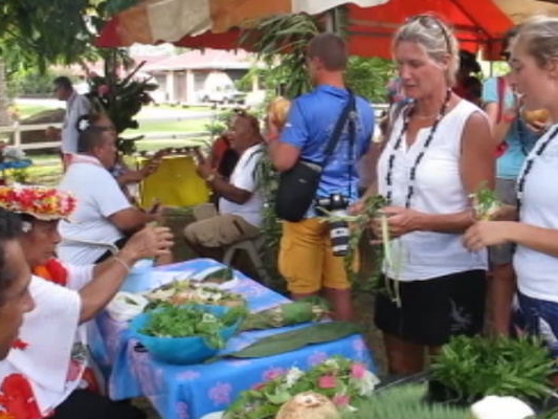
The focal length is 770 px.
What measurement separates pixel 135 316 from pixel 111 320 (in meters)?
0.16

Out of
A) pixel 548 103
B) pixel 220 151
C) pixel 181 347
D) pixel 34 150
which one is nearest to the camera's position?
pixel 548 103

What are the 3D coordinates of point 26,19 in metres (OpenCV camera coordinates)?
(-2.74, -2.06, 8.43)

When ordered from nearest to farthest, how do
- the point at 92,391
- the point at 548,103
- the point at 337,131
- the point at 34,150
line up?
the point at 548,103, the point at 92,391, the point at 337,131, the point at 34,150

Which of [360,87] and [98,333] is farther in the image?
[360,87]

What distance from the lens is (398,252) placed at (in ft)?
8.52

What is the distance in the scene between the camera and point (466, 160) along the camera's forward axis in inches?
94.0

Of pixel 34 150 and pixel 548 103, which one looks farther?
pixel 34 150

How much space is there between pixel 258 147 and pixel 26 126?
14165mm

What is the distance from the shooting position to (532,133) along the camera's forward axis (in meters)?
3.71

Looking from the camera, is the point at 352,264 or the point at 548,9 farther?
the point at 548,9

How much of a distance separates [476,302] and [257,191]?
9.77 feet

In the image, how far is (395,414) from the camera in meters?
1.54

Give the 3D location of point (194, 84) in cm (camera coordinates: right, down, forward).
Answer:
(-685, -1011, 6249)

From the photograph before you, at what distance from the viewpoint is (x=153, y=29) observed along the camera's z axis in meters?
5.13

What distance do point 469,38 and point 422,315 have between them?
229 inches

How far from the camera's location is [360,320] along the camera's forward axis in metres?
5.16

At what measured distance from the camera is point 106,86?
9.88m

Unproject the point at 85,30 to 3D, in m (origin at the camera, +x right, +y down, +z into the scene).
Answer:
(-2.08, -1.92, 8.34)

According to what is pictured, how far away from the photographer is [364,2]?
3.59 meters

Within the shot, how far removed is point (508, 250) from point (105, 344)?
6.68 feet

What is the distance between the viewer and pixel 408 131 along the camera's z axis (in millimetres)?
2572

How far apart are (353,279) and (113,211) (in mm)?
1380
